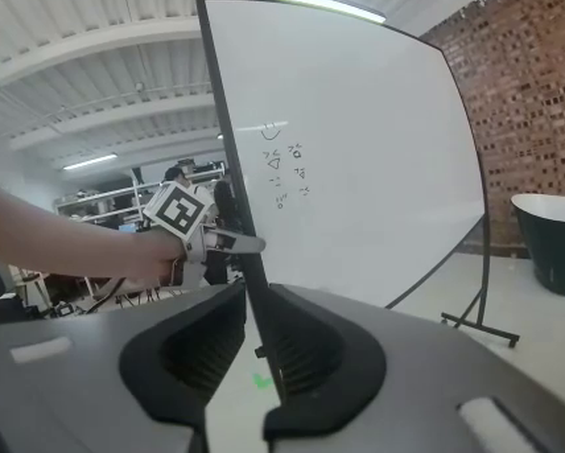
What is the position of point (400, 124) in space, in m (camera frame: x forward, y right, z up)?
(0.501, 0.356, 0.280)

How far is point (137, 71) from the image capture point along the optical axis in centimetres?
149.0

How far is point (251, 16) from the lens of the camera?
305 millimetres

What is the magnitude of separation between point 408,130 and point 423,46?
571 millimetres

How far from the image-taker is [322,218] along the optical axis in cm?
41.3

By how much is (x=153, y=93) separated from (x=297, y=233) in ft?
9.920

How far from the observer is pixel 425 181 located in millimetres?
559

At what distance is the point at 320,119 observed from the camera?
0.393 metres

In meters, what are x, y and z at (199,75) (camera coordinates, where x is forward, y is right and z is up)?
(2.007, -1.064, 1.951)

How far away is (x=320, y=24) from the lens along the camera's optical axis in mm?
375

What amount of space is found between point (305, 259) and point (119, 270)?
1.045 feet

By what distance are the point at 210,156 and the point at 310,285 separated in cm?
405.1

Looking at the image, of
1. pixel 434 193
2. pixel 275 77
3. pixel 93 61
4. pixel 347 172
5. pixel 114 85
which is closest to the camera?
pixel 275 77

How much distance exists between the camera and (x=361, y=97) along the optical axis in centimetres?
43.6

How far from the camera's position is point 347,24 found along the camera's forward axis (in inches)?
16.23

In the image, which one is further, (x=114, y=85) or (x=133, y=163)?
(x=133, y=163)

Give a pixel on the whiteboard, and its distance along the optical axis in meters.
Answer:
(363,161), 0.448 meters

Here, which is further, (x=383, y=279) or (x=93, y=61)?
(x=93, y=61)
